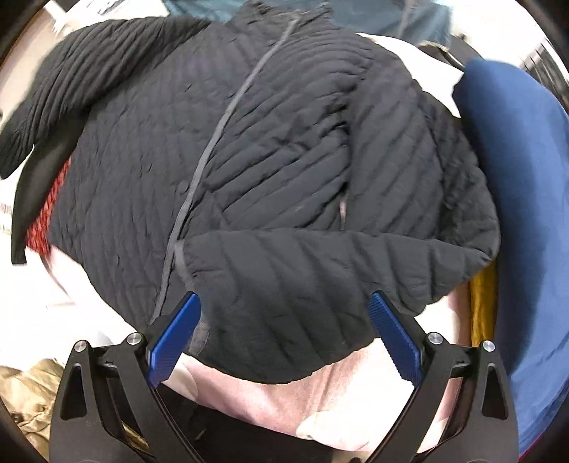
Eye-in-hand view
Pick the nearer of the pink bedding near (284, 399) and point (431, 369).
Point (431, 369).
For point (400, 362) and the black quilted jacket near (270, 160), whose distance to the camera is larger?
The black quilted jacket near (270, 160).
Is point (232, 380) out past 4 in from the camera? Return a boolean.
True
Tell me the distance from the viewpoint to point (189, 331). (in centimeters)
9 cm.
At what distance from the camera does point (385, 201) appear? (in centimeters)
18 cm.
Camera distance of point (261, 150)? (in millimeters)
219 mm.
